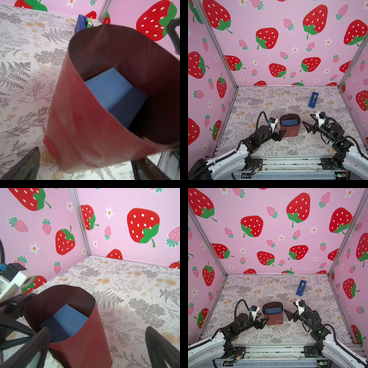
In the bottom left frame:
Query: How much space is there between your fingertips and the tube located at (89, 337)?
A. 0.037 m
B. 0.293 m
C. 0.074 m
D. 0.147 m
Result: C
